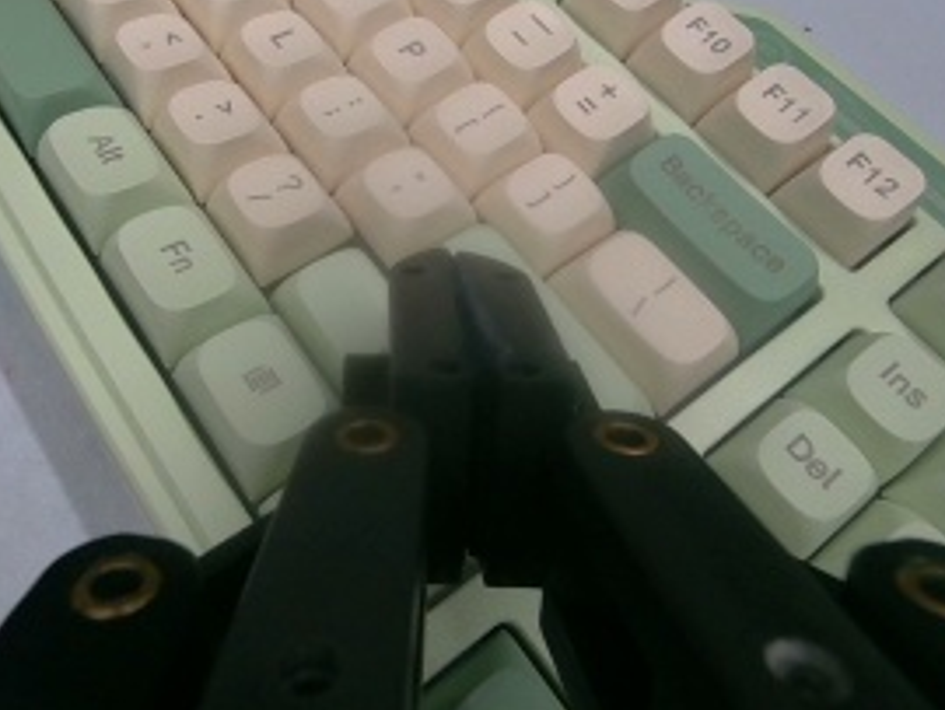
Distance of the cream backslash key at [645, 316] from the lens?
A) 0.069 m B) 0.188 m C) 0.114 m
C)
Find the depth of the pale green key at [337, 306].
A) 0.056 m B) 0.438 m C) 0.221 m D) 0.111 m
D)
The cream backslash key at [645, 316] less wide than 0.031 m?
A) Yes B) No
A)
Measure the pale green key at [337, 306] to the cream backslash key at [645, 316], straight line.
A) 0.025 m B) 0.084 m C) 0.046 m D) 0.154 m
C)
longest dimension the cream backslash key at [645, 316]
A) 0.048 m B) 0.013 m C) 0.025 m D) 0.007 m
C)
